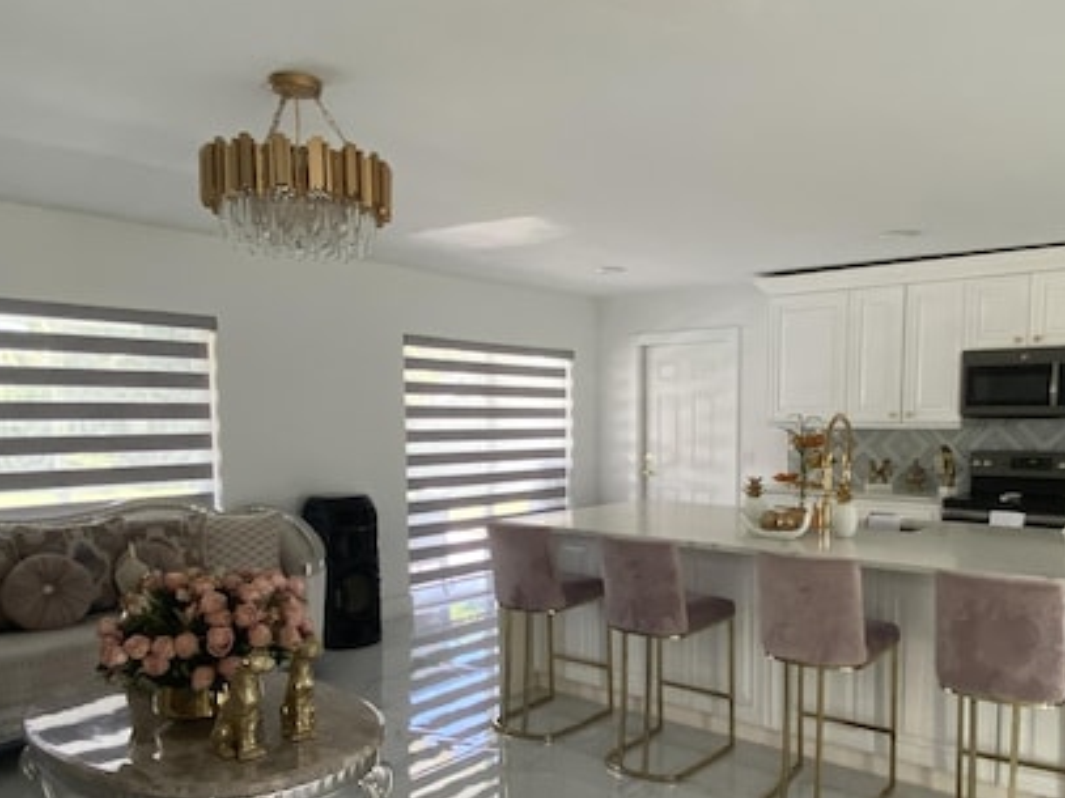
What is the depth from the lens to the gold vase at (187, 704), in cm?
276.8
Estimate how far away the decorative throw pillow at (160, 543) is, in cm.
439.8
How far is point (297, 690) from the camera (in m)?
2.652
